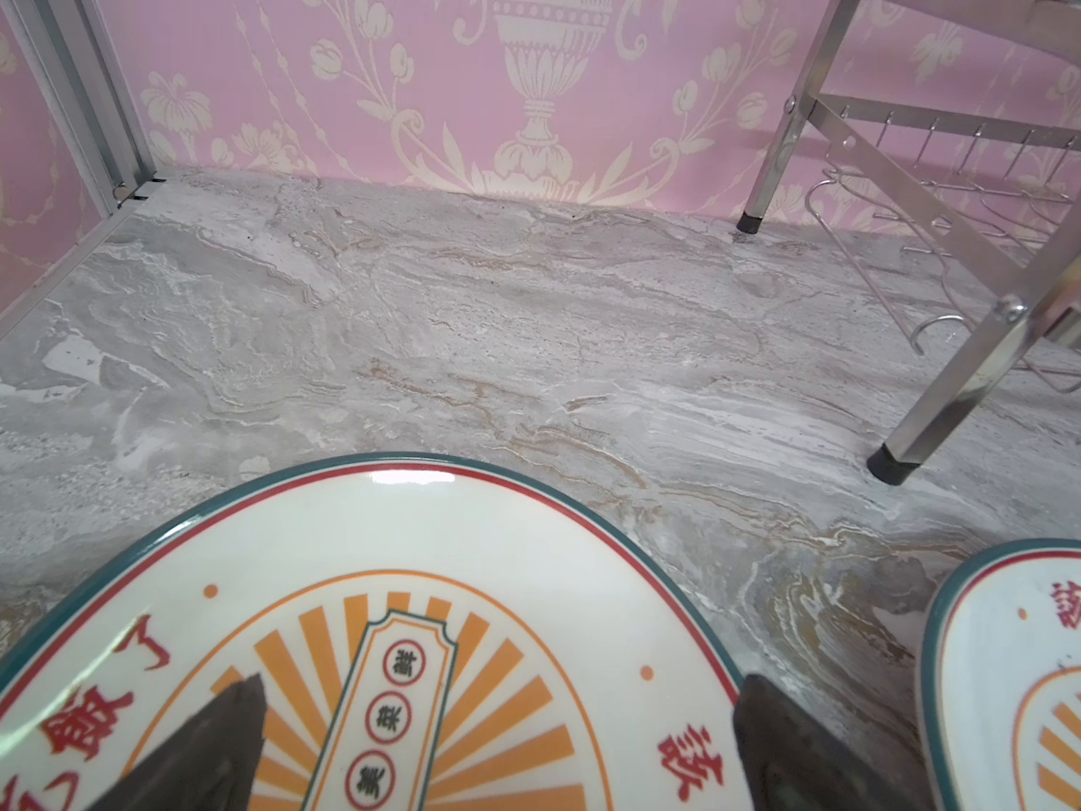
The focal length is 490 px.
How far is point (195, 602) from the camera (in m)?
0.146
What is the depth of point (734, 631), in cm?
17.1
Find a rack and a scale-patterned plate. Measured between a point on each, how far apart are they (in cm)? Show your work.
Rack: pixel (1064, 275), depth ≈ 16.1 cm
Scale-patterned plate: pixel (501, 683), depth ≈ 14.7 cm
Gap in the image plane ≈ 22.2 cm
Depth gap = 16.1 - 14.7 = 1.4 cm
Total distance = sqrt(gap in the image plane^2 + depth gap^2) = sqrt(22.2^2 + 1.4^2) = 22.2 cm
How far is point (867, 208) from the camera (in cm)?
43.4
